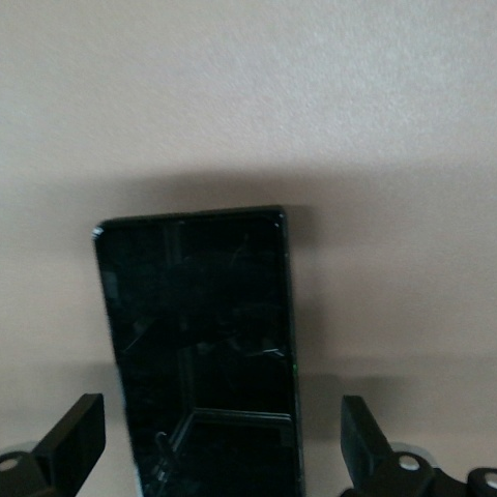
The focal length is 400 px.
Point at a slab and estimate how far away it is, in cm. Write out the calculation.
Position in the image: (199, 352)
Endpoints: (116, 363), (295, 350)
Apparent span = sqrt((295 - 116)^2 + (363 - 350)^2) = 179 px
True span ≈ 6.5 cm
Distance from the camera = focal length * true span / apparent span = 400 * 6.5 / 179 = 14.5 cm
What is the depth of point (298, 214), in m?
0.145
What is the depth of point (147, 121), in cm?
14.3
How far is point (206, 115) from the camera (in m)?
0.140
